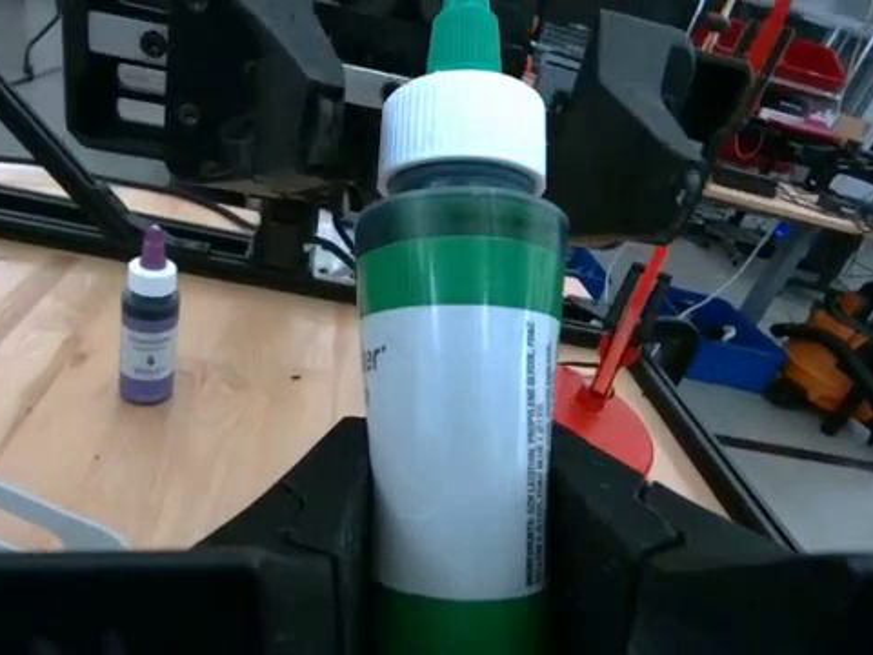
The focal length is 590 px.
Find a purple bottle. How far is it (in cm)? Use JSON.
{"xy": [153, 282], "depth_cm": 34.2}
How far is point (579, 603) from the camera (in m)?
0.073
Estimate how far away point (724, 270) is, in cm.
369.1
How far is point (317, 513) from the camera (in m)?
0.065
